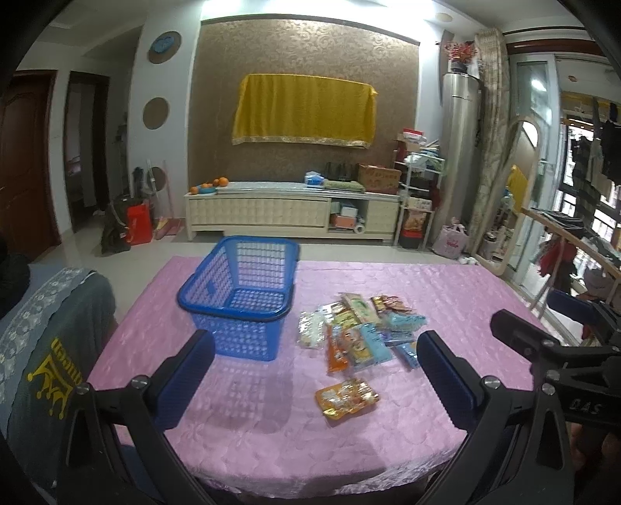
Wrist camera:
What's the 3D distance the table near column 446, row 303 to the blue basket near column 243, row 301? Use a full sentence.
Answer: The table near column 446, row 303 and the blue basket near column 243, row 301 sit about 50cm from each other.
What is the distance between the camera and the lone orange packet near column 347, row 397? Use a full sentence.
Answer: The image puts the lone orange packet near column 347, row 397 at a depth of 31cm.
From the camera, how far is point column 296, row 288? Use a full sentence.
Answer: The distance from the camera to point column 296, row 288 is 56cm.
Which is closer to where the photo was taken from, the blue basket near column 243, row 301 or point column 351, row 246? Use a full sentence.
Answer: In the comparison between the blue basket near column 243, row 301 and point column 351, row 246, the closer to the camera is the blue basket near column 243, row 301.
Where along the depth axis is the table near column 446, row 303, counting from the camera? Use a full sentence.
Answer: Relative to the camera, the table near column 446, row 303 sits at a depth of 54cm.
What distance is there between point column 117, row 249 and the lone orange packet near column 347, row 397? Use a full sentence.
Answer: The distance separating point column 117, row 249 and the lone orange packet near column 347, row 397 is roughly 199cm.
